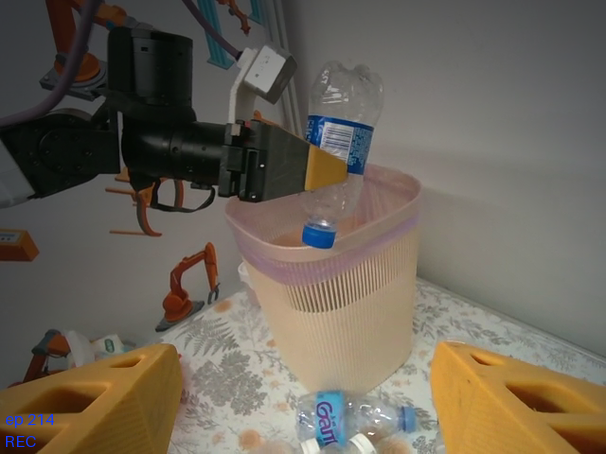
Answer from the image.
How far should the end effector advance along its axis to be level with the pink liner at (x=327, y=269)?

29.8 cm

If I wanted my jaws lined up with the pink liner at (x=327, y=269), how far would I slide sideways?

right 2.6 cm

